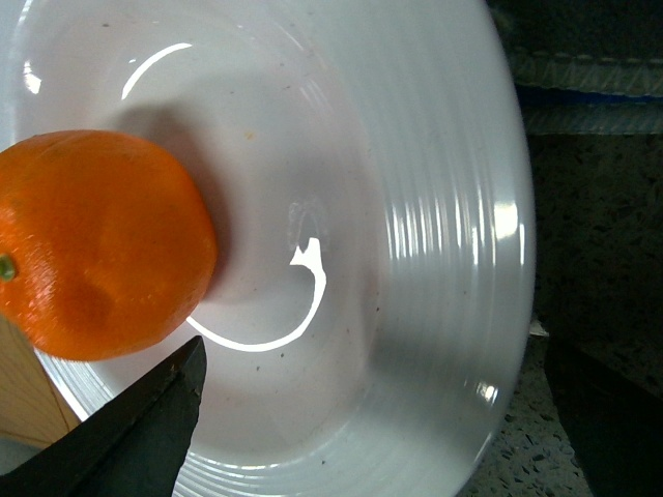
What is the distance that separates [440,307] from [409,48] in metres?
0.048

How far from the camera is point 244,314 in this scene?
0.155 metres

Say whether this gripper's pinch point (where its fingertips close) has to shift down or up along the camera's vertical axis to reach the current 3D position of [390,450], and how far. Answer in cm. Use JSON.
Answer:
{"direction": "down", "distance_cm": 2.6}

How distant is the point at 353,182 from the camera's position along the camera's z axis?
0.116 m

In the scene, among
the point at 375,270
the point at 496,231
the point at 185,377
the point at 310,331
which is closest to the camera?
the point at 496,231

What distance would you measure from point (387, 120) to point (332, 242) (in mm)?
51

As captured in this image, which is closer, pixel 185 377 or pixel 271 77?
pixel 185 377

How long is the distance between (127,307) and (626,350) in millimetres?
129

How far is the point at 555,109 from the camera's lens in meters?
0.083

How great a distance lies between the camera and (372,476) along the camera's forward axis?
0.105m

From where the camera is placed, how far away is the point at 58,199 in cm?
10.9

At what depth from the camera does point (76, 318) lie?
0.113m

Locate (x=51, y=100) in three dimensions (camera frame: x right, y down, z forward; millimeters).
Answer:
(-110, -60, 161)

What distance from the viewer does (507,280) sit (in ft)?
0.231

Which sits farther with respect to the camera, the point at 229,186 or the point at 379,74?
the point at 229,186

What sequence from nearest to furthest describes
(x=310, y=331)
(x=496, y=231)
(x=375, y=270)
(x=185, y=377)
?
(x=496, y=231), (x=185, y=377), (x=375, y=270), (x=310, y=331)

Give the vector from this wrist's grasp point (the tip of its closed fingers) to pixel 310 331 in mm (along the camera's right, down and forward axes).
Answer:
(-15, 4, 39)

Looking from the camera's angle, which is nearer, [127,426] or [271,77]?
[127,426]

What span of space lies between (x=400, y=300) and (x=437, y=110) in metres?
0.040

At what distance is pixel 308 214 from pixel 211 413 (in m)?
0.093

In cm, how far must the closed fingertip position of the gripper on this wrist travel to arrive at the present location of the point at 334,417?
3.2

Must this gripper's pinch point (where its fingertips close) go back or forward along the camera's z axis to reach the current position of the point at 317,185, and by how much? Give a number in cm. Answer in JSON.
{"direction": "forward", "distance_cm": 2.3}

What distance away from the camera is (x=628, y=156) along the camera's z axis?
8.5cm

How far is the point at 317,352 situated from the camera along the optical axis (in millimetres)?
137

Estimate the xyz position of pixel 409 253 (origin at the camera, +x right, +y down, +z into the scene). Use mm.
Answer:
(16, 0, 85)

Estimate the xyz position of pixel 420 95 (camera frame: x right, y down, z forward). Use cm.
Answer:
(1.6, -2.8, 7.3)
